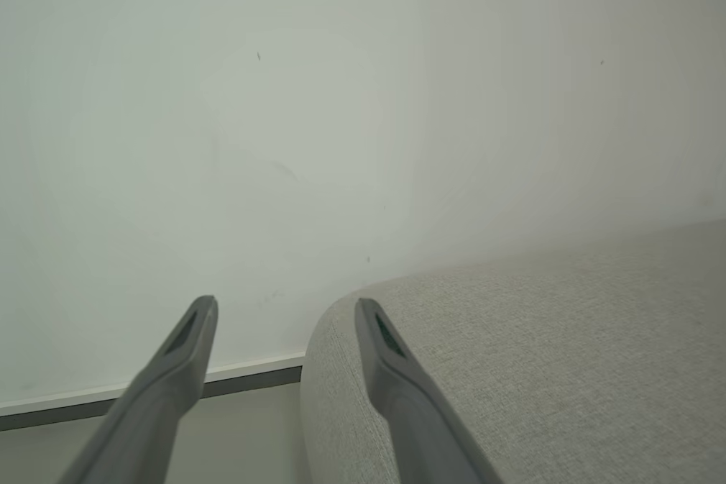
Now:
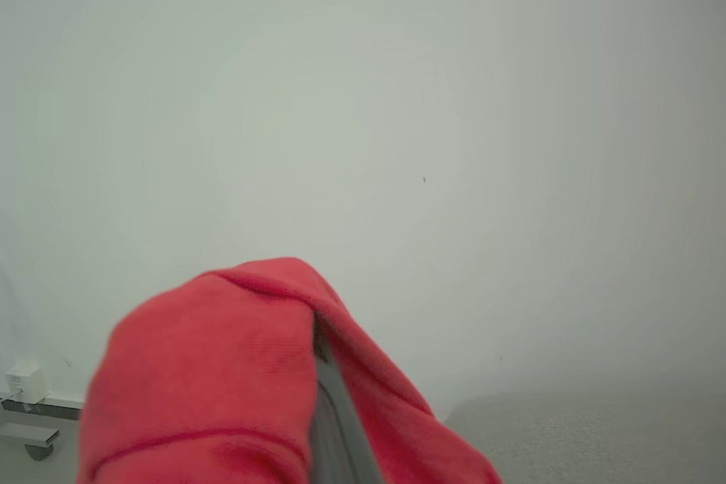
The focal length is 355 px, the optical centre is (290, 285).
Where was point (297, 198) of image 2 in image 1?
[104, 88]
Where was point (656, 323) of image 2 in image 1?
[503, 212]
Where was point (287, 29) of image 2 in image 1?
out of view
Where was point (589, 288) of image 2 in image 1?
[444, 182]
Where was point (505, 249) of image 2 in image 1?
[362, 144]
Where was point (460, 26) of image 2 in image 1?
out of view
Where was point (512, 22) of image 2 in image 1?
out of view
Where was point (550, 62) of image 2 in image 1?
out of view
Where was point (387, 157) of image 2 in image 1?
[215, 26]
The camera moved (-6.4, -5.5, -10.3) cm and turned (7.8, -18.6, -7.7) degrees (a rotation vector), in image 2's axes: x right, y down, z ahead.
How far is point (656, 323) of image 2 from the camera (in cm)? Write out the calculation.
In image 1: (503, 212)
Lens distortion: too large to triangulate
Estimated depth ≈ 58.1 cm
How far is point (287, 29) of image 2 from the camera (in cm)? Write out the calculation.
In image 1: out of view, so can't triangulate
Estimated depth ≈ 56.8 cm
